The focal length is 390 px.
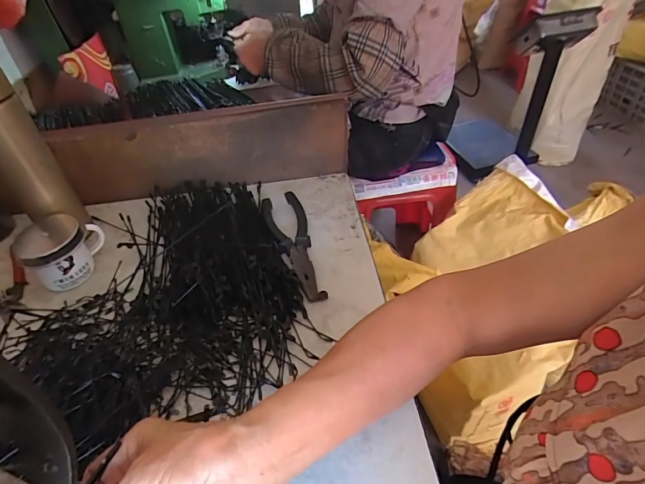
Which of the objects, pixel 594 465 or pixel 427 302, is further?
pixel 427 302

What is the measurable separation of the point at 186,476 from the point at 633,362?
241 mm

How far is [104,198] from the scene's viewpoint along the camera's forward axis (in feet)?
1.844

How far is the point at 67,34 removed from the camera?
0.789m

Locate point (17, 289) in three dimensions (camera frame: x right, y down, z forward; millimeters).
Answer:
(-371, 58, 444)

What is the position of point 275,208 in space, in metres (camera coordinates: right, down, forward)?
(-0.067, -0.046, 0.536)

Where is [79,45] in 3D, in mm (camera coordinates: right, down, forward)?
(-497, -400, 755)

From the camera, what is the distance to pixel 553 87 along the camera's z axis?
59.95 inches

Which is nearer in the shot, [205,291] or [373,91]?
[205,291]

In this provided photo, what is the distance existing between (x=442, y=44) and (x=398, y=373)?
772 mm

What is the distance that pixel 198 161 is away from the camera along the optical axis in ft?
1.820

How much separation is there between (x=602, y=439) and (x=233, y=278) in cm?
32.6

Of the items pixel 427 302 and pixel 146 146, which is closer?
pixel 427 302

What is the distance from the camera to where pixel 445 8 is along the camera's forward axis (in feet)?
2.615

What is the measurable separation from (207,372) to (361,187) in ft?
2.452

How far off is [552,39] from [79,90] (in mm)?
1425

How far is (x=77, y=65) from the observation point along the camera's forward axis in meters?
0.744

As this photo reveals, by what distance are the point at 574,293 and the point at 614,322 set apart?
0.027 metres

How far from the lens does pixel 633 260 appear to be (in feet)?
0.719

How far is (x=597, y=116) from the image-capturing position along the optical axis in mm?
2070

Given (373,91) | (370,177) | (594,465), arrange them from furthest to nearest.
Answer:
(370,177), (373,91), (594,465)

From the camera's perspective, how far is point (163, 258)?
454mm

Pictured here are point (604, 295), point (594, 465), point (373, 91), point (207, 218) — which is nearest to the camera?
point (594, 465)
